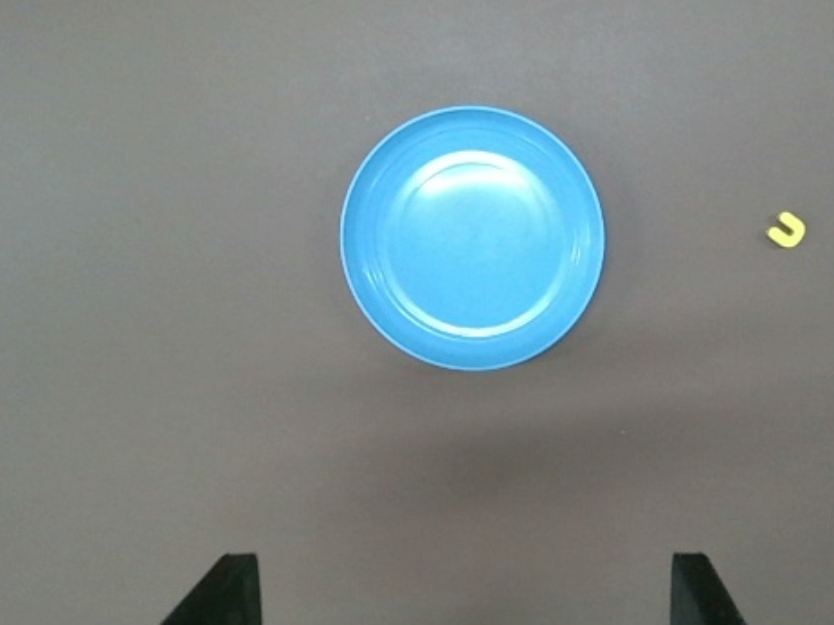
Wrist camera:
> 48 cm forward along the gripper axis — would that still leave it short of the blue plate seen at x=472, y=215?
No
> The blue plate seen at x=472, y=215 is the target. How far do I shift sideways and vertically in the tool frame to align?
2.0 cm to the left; 9.8 cm up
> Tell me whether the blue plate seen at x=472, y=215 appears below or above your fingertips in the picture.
Above
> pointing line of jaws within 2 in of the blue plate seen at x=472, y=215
No
